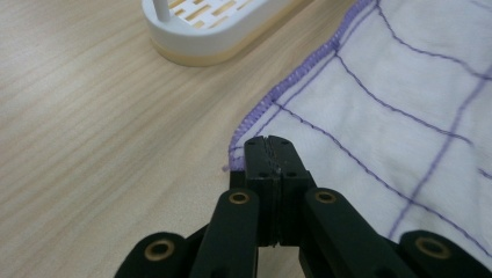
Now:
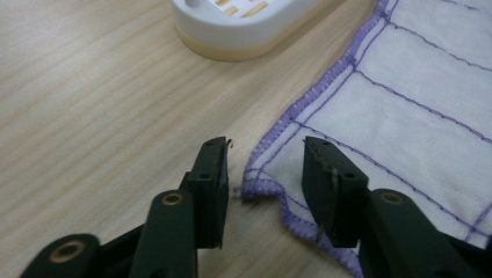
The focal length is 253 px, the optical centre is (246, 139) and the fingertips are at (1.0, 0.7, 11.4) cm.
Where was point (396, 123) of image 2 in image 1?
[359, 113]
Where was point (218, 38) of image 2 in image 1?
[188, 47]
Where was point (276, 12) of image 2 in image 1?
[238, 21]
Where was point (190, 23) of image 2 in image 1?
[164, 36]
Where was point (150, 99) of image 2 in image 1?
[130, 100]
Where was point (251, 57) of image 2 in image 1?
[217, 62]
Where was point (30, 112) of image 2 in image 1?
[23, 117]
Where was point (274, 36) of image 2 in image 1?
[237, 43]
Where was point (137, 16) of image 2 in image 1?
[117, 32]
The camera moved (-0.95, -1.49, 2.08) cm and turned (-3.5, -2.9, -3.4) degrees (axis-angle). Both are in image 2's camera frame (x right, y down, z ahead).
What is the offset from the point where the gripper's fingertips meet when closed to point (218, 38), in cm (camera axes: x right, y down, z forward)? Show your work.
In image 1: (188, 47)
Lens distortion: small
With the camera's turn undone = (188, 47) rotated by (3.5, 2.9, 3.4) degrees = (206, 27)
Parallax in x = 206 − 218 = -12 px
Pixels from centre = 206 − 246 = -40 px
Depth = (focal length × move right − pixels from centre × move ahead) / parallax = (253 × (-0.95) − (-40) × 2.08) / (-12) = (-240.35 − (-83.2)) / (-12) = -157.15 / (-12) = 13.1 cm
Right of the camera = (x − centre x) × depth / focal length = (218 − 246) × 13.1 / 253 = -1.4 cm
Down from the camera = (y − centre y) × depth / focal length = (38 − 139) × 13.1 / 253 = -5.2 cm
Offset = (right, down, depth) − fingertips = (-1.4, -5.2, 13.1) − (1.0, 0.7, 11.4) = (-2.4, -5.9, 1.7) cm
Is that point where the fingertips would close? no
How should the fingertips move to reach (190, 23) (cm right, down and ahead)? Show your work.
In image 1: (164, 36)
Lens distortion: small
With the camera's turn undone = (164, 36) rotated by (3.5, 2.9, 3.4) degrees = (183, 15)
Parallax in y = 15 − 23 = -8 px, too small to triangulate
Depth ≈ 12.2 cm
Right of the camera = (x − centre x) × depth / focal length = (190 − 246) × 12.2 / 253 = -2.7 cm
Down from the camera = (y − centre y) × depth / focal length = (23 − 139) × 12.2 / 253 = -5.6 cm
Offset = (right, down, depth) − fingertips = (-2.7, -5.6, 12.2) − (1.0, 0.7, 11.4) = (-3.7, -6.3, 0.8) cm
Is that point where the fingertips would close? no
